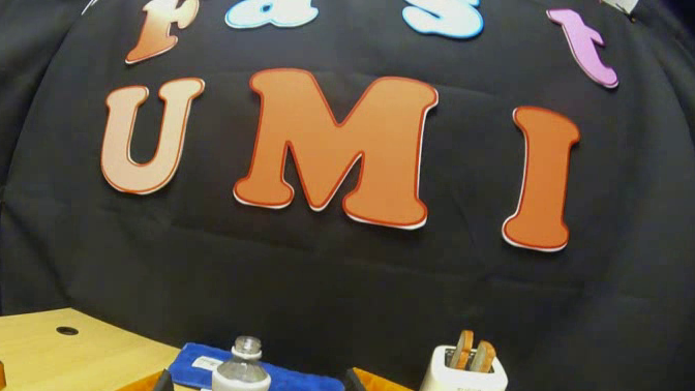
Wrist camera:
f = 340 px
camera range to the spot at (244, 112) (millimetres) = 585
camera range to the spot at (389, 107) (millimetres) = 550
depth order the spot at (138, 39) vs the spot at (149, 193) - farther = spot at (138, 39)
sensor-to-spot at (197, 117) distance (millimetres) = 596
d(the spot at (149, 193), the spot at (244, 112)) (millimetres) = 267
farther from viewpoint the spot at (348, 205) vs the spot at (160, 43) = spot at (160, 43)
